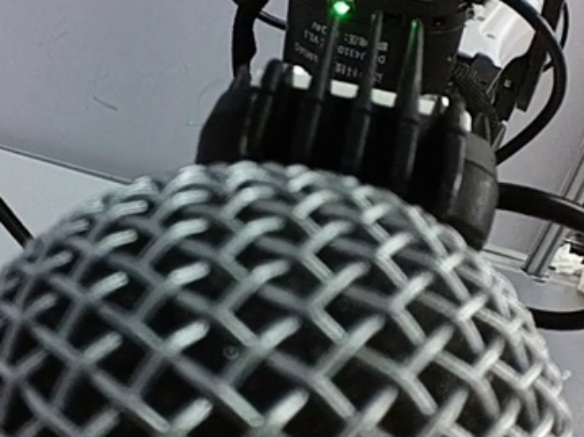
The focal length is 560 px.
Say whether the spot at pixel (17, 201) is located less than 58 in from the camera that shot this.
Yes
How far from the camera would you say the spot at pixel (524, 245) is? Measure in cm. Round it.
About 90 cm
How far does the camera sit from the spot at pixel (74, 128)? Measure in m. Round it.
About 0.85 m
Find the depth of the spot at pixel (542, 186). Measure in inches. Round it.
About 32 in
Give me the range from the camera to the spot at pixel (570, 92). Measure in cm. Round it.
About 74 cm
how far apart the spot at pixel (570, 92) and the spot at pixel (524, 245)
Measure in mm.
About 277 mm
